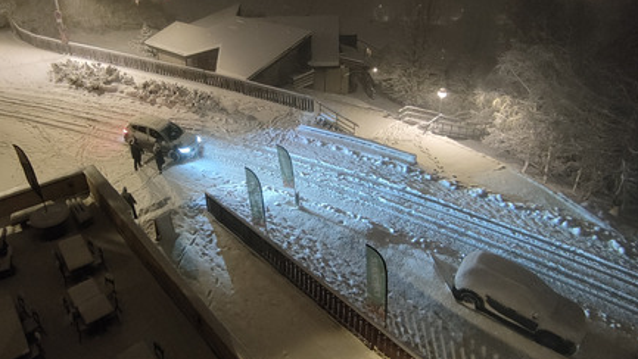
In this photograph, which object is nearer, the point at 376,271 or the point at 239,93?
the point at 376,271

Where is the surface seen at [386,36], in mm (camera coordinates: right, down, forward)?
(7671, -17183, 52753)

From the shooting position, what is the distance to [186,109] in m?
22.3

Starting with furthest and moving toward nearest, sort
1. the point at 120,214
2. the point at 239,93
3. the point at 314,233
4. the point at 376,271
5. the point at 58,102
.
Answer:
the point at 239,93 → the point at 58,102 → the point at 314,233 → the point at 376,271 → the point at 120,214

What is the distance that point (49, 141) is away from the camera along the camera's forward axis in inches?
705

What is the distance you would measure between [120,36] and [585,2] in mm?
48181

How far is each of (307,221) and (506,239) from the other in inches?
301

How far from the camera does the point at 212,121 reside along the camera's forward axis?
21660 mm

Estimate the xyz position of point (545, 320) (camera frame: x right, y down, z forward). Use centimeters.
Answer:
(584, 363, 1280)

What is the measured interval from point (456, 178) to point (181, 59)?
22.0 meters

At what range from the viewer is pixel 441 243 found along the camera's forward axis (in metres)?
16.8

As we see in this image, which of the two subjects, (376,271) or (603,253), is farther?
(603,253)

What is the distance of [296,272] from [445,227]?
8037mm

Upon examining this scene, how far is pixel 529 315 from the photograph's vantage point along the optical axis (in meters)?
12.9

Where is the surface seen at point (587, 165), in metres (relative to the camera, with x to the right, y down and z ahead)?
(14.09, -0.89, 25.63)

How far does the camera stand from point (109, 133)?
19.2 meters

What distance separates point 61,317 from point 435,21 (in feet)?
194

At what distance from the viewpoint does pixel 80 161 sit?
1704 centimetres

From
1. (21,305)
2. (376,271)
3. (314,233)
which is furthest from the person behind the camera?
(314,233)

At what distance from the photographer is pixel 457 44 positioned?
235ft

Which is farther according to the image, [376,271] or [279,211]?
[279,211]

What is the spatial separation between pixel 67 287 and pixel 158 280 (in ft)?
5.93

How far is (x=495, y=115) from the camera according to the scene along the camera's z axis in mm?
29505
